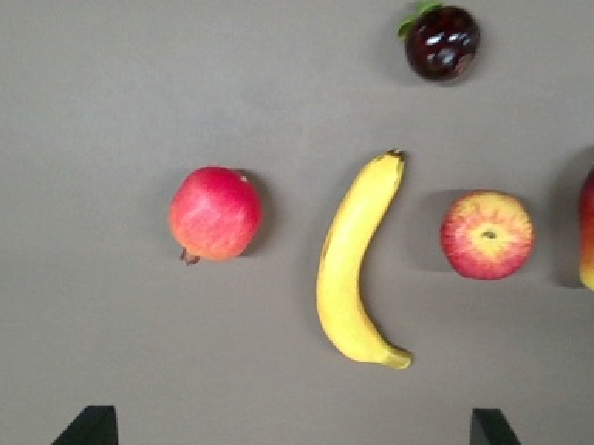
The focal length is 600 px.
To move the view from the banana over to the apple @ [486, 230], should the camera pan left or right?
=> right
Viewing this photo the right way up, on which side of the apple does the banana appear: right or left?
=> left
Viewed upside down, would the apple look higher in the photo than the banana?
=> no
